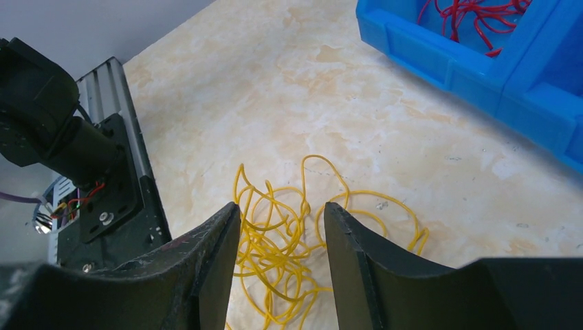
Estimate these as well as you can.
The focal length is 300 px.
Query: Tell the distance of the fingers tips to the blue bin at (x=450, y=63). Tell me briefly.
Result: approx 159 mm
